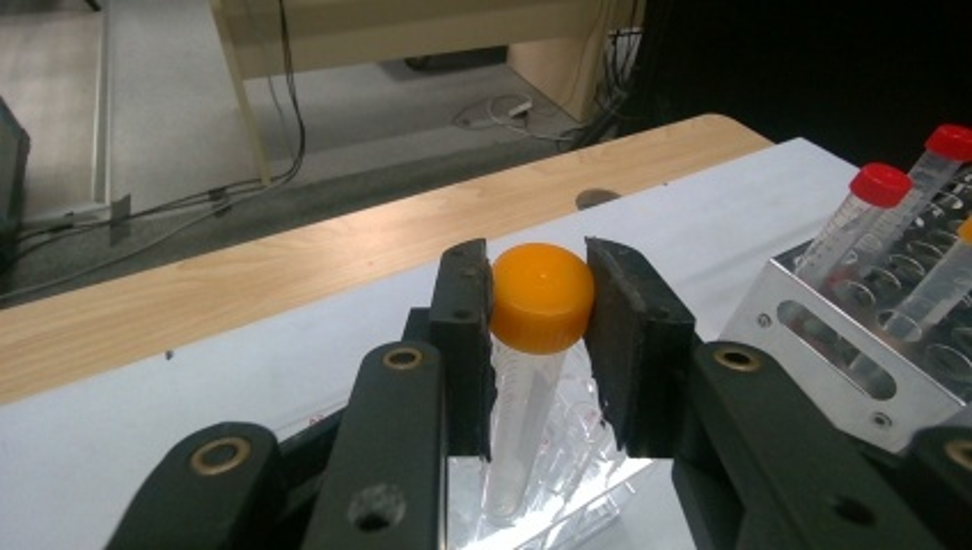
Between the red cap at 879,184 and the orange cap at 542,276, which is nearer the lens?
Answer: the orange cap
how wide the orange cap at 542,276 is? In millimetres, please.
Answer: 18 mm
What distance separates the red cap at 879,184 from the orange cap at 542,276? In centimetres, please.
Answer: 21.7 cm
